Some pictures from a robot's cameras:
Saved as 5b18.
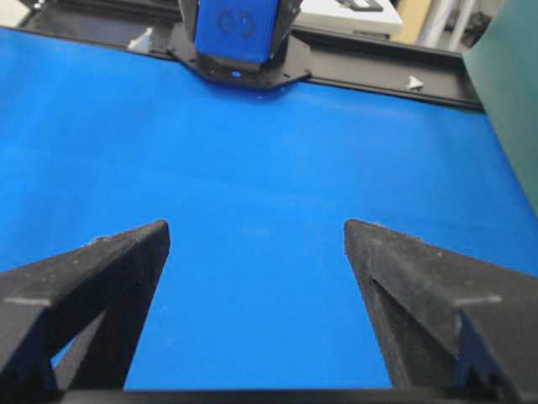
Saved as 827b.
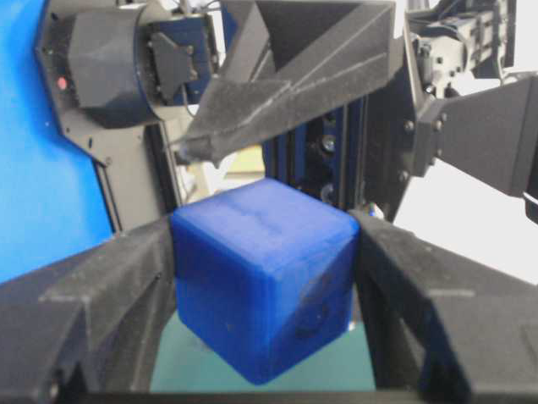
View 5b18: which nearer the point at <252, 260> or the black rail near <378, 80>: the point at <252, 260>
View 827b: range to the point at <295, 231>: 14 cm
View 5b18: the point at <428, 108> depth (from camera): 77 cm
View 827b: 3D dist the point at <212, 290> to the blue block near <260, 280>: 2 cm
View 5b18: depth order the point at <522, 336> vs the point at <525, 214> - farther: the point at <525, 214>
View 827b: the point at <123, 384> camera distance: 12 cm
